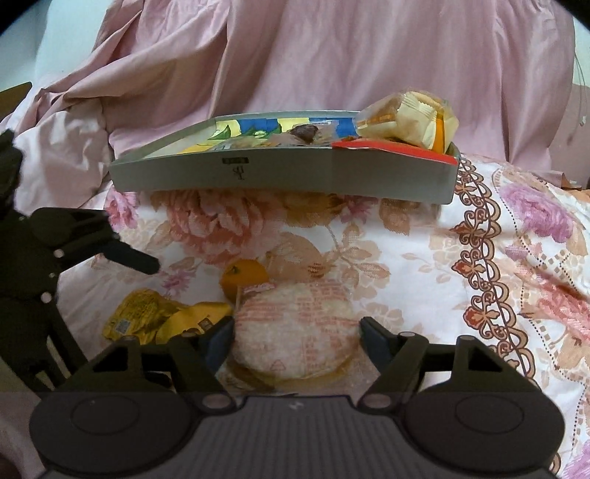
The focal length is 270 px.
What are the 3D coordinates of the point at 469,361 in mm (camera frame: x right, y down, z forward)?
(56, 34, 71)

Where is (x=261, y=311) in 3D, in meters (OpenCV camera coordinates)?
(-0.018, 0.028, 0.132)

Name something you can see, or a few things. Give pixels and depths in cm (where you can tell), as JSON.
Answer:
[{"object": "grey tray", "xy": [280, 177], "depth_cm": 19.8}, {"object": "clear pink-printed wrapper", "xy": [298, 327]}]

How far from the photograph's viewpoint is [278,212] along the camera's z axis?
0.253m

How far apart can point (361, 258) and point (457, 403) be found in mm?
183

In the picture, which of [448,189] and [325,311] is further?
[448,189]

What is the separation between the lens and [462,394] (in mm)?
51

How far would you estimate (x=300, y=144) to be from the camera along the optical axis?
0.196 meters

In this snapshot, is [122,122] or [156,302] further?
[122,122]

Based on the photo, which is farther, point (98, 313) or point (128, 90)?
point (128, 90)

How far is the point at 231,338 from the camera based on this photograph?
12.1cm

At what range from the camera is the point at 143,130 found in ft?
1.325

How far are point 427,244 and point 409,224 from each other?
26 mm

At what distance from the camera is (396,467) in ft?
0.114

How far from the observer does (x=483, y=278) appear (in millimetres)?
195

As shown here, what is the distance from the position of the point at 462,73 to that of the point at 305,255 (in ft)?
1.622

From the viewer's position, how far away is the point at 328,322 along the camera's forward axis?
5.09 inches

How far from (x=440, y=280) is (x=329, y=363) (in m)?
0.136
